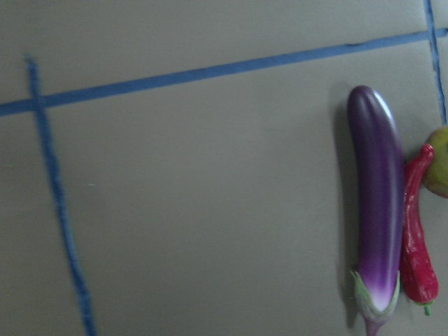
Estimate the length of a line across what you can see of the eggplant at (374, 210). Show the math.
Real size: about 4.0 cm
Endpoints: (359, 211), (403, 209)
Apparent size = sqrt((403 - 359)^2 + (211 - 209)^2) = 44 px
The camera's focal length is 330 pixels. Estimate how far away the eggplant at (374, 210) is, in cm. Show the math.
Depth = focal length * real size / apparent size = 330 * 4.0 / 44 = 30.0 cm
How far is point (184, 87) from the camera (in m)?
0.278
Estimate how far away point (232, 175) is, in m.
0.292
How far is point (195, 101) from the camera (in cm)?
28.1
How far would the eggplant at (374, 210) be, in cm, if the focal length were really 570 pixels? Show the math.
Depth = focal length * real size / apparent size = 570 * 4.0 / 44 = 51.8 cm
